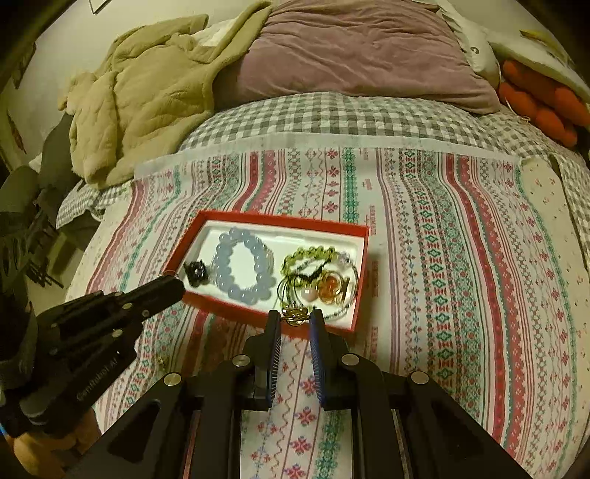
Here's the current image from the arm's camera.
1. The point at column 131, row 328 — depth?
About 0.101 m from the camera.
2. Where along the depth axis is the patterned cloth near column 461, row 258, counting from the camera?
About 0.201 m.
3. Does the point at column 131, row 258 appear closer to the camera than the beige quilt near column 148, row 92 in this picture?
yes
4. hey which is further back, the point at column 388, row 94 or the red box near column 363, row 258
The point at column 388, row 94 is the more distant one.
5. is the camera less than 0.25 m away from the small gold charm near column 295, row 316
yes
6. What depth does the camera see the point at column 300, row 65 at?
Close to 0.413 m.
